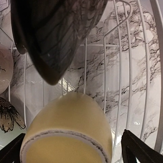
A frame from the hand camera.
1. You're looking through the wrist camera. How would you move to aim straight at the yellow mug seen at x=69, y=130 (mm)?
Correction is 3 mm left and 36 mm up.
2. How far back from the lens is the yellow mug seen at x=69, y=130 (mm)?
Depth: 60 mm.
